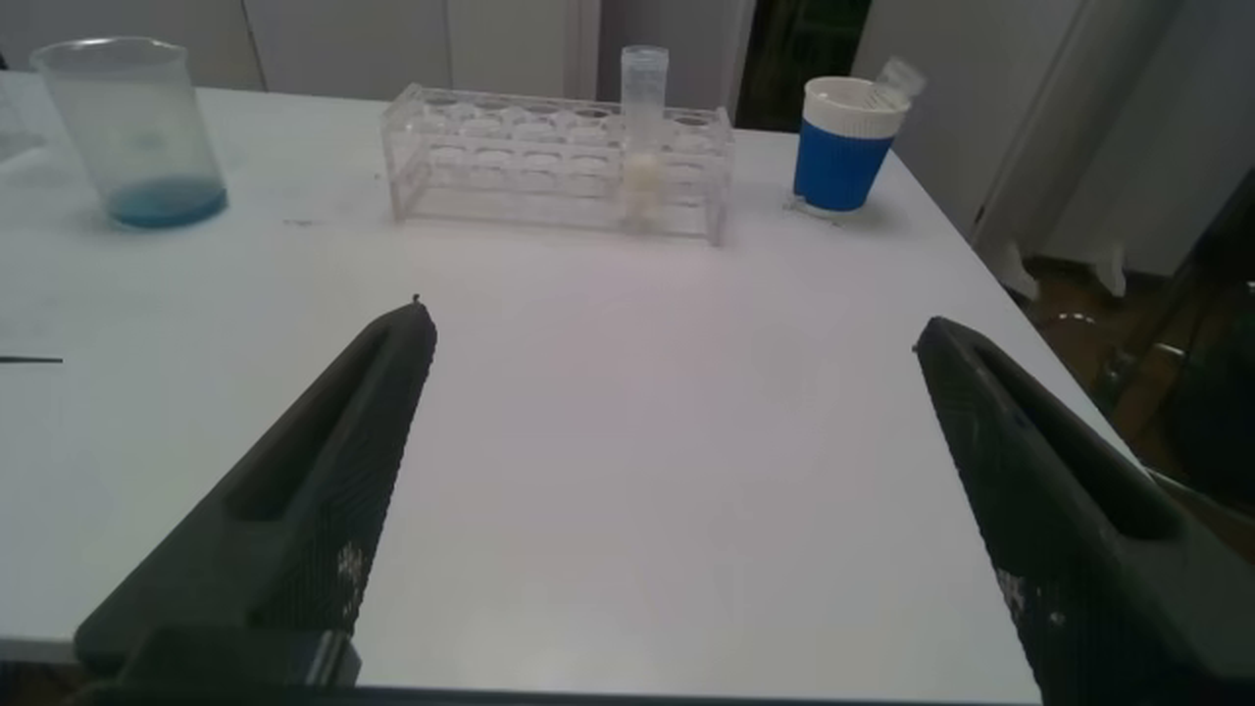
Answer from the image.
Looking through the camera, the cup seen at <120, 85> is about 372 mm away.
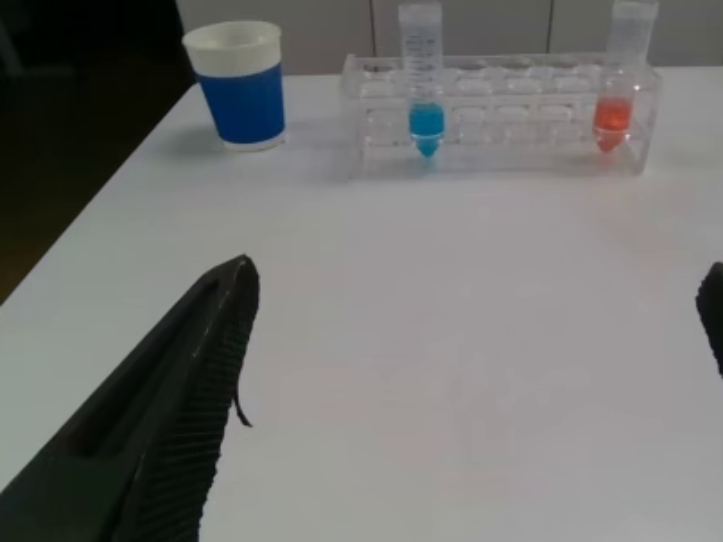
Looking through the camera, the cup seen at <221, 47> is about 441 mm away.
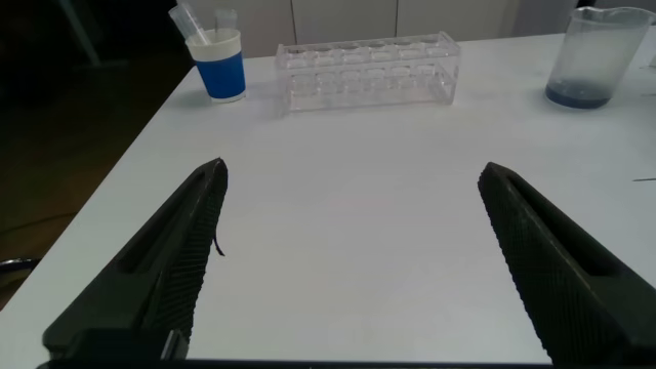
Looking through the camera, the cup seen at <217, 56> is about 459 mm away.
